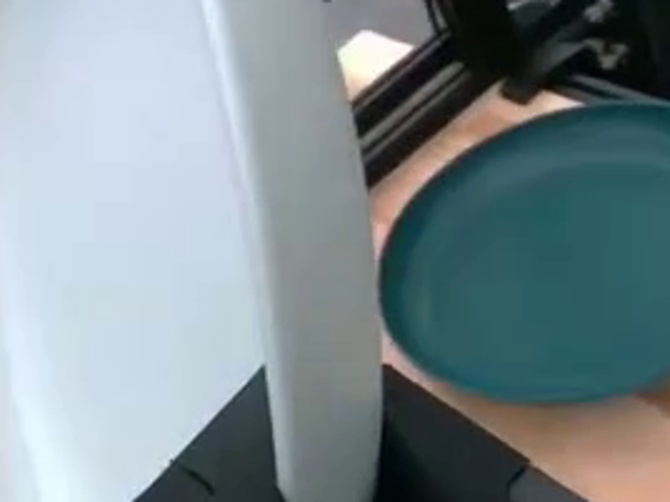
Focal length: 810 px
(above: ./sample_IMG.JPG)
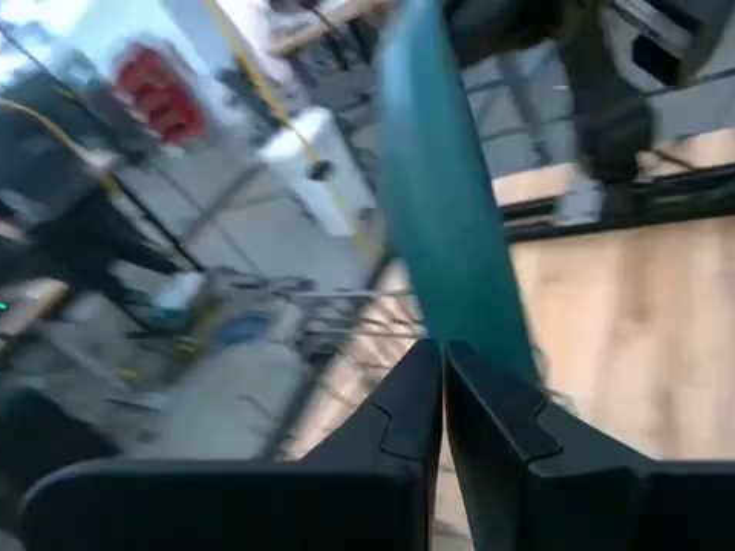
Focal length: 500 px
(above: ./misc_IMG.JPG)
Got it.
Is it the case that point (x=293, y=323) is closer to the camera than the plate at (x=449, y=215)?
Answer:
no
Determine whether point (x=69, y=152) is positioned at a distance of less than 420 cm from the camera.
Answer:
yes
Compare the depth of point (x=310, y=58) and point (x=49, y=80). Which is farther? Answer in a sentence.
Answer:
Of point (x=310, y=58) and point (x=49, y=80), the one farther from the camera is point (x=310, y=58).
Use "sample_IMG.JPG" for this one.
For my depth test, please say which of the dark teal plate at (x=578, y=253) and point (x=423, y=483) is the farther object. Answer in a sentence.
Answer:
Between the dark teal plate at (x=578, y=253) and point (x=423, y=483), the more distant from the lens is the dark teal plate at (x=578, y=253).
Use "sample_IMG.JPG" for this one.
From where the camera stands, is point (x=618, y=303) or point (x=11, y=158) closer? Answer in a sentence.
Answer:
Comparing point (x=618, y=303) with point (x=11, y=158), the nearer to the camera is point (x=11, y=158).
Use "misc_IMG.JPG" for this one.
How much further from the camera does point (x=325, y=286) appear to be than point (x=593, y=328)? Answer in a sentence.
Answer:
Measured from the camera, point (x=325, y=286) sits behind point (x=593, y=328) by 217.6 cm.
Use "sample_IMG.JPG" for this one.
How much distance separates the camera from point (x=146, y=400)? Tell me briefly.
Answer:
The photo places point (x=146, y=400) at a depth of 14.1 cm.
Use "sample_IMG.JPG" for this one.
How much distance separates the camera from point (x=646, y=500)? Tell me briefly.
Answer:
Point (x=646, y=500) appears at a camera distance of 35.3 cm.
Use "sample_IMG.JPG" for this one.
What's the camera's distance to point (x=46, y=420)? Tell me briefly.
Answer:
The camera depth at point (x=46, y=420) is 16.5 cm.
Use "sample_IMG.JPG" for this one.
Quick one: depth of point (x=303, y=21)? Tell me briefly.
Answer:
The distance from the camera to point (x=303, y=21) is 7.5 cm.
